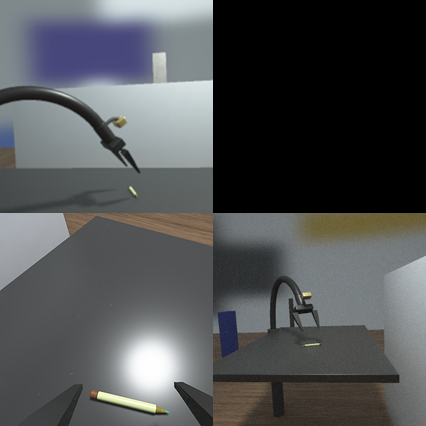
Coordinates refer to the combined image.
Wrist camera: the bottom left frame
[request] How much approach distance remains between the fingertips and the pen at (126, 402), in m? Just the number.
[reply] 0.060
